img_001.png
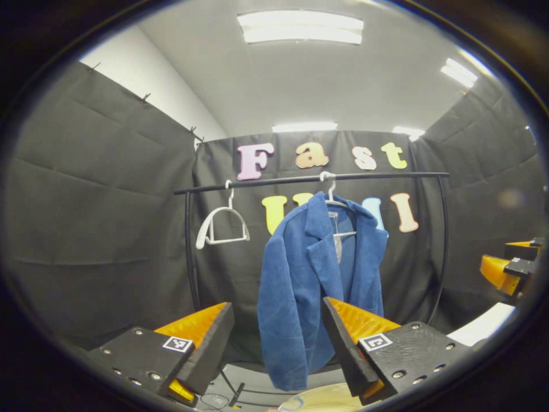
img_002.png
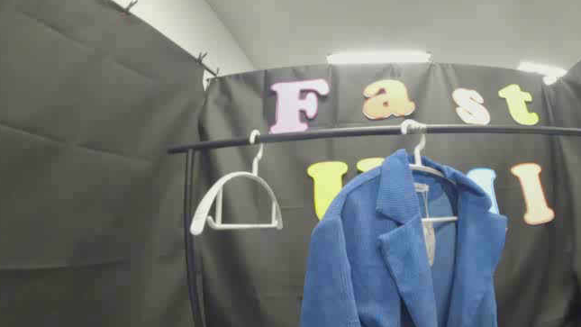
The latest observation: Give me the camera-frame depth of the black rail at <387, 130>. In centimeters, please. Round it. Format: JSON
{"result_cm": 52}
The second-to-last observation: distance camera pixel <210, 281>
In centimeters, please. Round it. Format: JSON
{"result_cm": 108}
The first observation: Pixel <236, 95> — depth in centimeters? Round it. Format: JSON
{"result_cm": 214}
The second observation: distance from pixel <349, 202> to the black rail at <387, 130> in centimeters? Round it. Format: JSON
{"result_cm": 21}
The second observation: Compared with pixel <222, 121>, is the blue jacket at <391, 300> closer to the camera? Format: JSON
{"result": true}
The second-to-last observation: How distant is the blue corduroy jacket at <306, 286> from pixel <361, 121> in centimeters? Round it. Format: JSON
{"result_cm": 307}
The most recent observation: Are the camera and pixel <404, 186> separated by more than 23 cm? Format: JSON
{"result": true}
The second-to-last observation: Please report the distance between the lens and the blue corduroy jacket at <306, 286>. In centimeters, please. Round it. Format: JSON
{"result_cm": 39}
